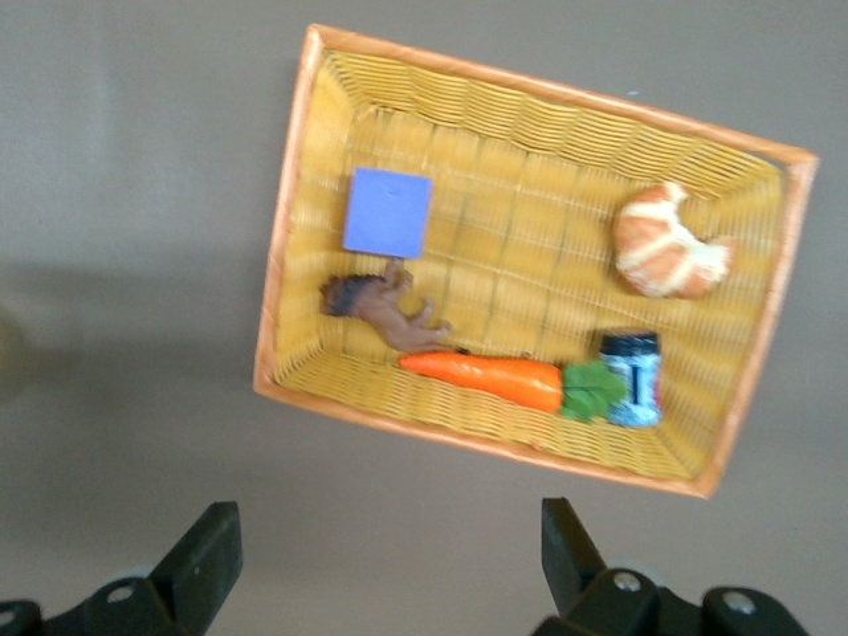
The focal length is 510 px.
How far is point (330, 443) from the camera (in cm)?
47.5
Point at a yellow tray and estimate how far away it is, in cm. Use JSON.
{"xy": [530, 449], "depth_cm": 42.2}
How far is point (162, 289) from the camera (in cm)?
45.8
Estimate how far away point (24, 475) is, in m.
0.480
